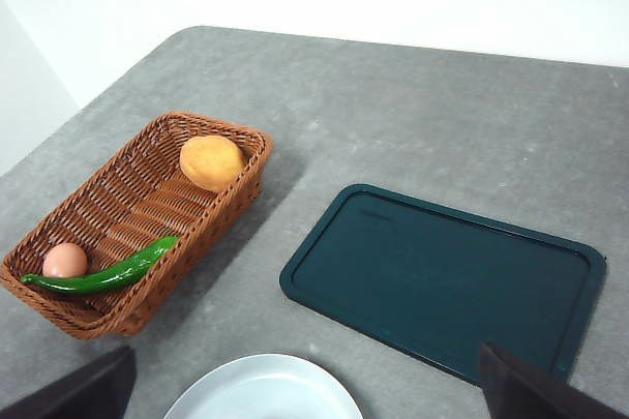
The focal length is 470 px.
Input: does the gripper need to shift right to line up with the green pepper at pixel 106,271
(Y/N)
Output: N
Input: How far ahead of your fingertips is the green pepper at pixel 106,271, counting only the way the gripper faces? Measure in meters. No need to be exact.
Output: It's 0.35 m.
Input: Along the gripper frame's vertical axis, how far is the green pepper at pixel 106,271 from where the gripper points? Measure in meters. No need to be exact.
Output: For the arm to point straight at the green pepper at pixel 106,271, its up/down shift in the gripper's own frame is 0.13 m down.
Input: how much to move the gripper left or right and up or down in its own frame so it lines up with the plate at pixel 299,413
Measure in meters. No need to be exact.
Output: To center the plate at pixel 299,413 on the tool axis, the gripper moves 0.01 m left and 0.20 m down.
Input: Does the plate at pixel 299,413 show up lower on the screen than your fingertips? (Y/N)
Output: Y.
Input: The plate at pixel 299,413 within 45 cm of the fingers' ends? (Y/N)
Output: Y
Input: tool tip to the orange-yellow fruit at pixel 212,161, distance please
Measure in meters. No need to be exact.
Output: The orange-yellow fruit at pixel 212,161 is 0.43 m away.
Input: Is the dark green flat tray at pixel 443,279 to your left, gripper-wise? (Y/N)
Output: N
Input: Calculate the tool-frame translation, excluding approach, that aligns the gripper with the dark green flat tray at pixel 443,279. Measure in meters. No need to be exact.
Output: The gripper should go 0.13 m right and 0.11 m down.
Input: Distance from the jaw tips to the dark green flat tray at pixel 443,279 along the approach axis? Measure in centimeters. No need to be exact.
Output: Close to 29 cm.
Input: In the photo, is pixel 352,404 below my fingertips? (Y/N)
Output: Y.
